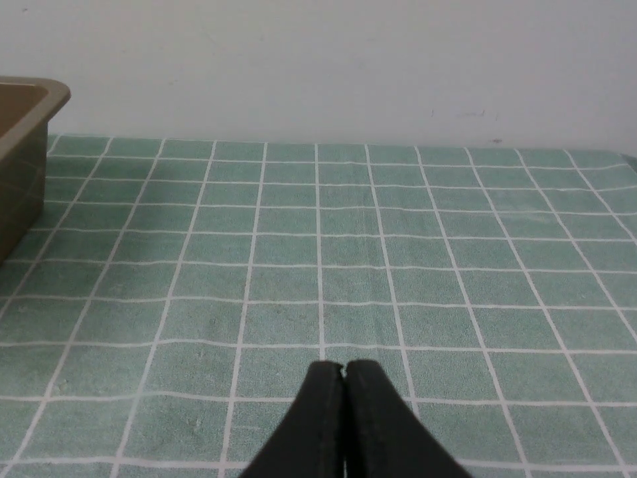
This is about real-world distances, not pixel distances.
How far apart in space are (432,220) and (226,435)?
24.7 centimetres

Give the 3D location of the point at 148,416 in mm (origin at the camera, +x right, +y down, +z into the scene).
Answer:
(-86, 90, 305)

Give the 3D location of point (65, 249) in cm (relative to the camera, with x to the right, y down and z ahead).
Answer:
(-17.8, 0.7, 42.7)

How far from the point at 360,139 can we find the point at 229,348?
0.311 m

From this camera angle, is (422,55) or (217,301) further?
(422,55)

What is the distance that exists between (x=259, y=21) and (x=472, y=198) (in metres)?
0.241

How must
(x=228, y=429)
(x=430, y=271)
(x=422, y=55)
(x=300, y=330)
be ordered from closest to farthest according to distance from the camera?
(x=228, y=429) < (x=300, y=330) < (x=430, y=271) < (x=422, y=55)

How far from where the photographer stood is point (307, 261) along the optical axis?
42.2 centimetres

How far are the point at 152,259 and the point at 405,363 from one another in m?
0.192

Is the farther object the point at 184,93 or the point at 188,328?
the point at 184,93

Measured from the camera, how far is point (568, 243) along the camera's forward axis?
445 millimetres

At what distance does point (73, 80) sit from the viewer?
0.570 metres

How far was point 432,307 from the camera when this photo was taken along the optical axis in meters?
0.381

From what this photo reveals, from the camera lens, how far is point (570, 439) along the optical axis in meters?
0.296

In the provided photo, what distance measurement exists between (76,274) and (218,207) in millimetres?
124

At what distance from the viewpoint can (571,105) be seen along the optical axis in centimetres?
57.1

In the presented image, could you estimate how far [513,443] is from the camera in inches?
11.58

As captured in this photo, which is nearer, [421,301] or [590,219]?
[421,301]

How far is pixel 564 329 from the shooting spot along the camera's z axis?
36.5cm

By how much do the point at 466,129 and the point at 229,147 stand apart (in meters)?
0.231

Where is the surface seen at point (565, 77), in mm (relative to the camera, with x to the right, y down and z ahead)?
(227, -149, 557)

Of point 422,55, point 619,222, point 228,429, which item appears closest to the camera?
point 228,429

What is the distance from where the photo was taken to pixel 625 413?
0.310m
